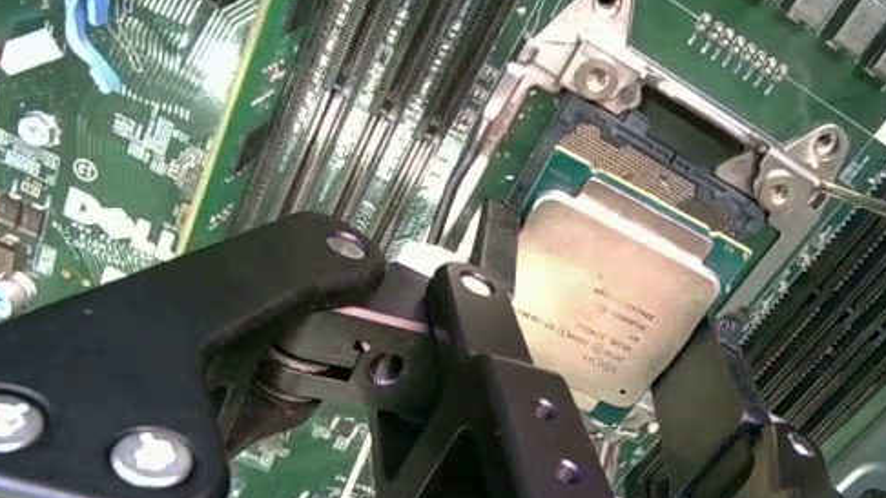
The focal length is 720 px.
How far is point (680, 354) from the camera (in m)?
0.15
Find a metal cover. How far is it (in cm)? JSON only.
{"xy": [615, 294], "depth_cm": 14.5}
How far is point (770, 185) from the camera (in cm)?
15.2
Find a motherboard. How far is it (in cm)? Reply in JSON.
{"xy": [186, 75], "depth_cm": 14.9}
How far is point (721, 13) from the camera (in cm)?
14.1
